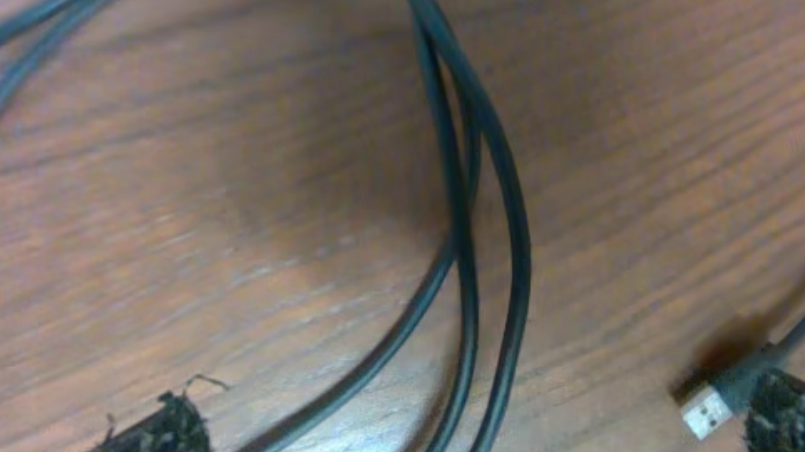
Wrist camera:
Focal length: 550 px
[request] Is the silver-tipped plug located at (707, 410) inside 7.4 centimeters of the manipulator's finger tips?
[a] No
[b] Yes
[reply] a
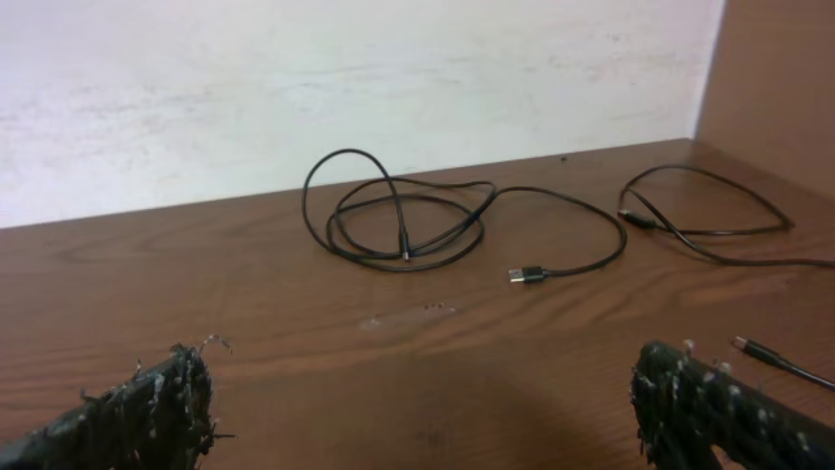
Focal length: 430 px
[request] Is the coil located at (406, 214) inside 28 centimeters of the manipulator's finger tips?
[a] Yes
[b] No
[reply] b
